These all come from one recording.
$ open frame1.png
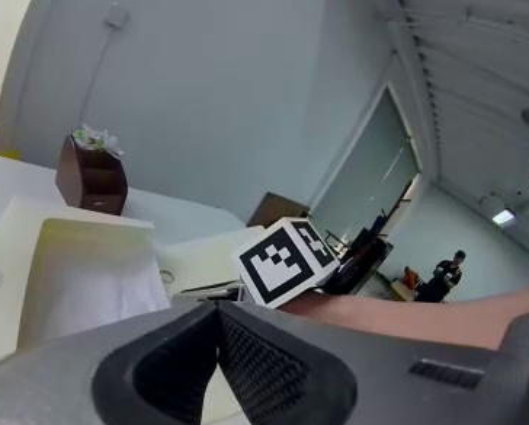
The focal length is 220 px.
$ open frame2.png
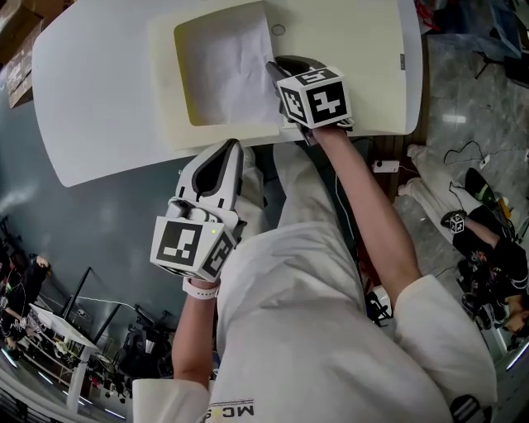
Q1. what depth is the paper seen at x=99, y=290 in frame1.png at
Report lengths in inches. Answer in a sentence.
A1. From the lens, the paper seen at x=99, y=290 in frame1.png is about 9.8 in away.

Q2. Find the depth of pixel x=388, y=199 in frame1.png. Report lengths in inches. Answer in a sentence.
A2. In camera coordinates, pixel x=388, y=199 in frame1.png has a depth of 151.2 in.

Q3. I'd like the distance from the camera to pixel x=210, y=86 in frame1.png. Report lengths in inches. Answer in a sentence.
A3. Measured from the camera, pixel x=210, y=86 in frame1.png is 39.0 in away.

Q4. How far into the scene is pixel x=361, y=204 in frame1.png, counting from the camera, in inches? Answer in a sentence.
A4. The picture puts pixel x=361, y=204 in frame1.png at a depth of 123.4 in.

